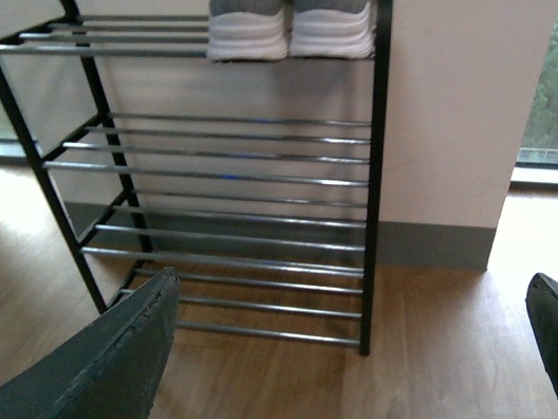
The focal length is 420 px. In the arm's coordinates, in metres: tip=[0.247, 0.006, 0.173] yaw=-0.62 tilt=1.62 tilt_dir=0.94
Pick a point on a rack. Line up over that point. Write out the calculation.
Rack: pixel (377, 163)
Where the gripper would land: below the image
Offset right in the image: about 0.055 m
Offset up in the image: about 0.359 m
Image right, in the arm's axes = (cos(yaw), sin(yaw)) = (cos(-0.62), sin(-0.62)) = (0.814, -0.581)
Image up, in the arm's axes = (-sin(yaw), cos(yaw)) = (0.581, 0.814)
Move = offset right * image right + offset up * image up = 0.055 * (0.814, -0.581) + 0.359 * (0.581, 0.814) = (0.253, 0.260) m
Goal = tip + move = (0.247, 0.006) + (0.253, 0.260) = (0.500, 0.266) m
Distance to move = sqrt(0.253^2 + 0.260^2) = 0.363 m
Lined up to begin with (within 0.02 m)? 0.363 >= 0.02, so no
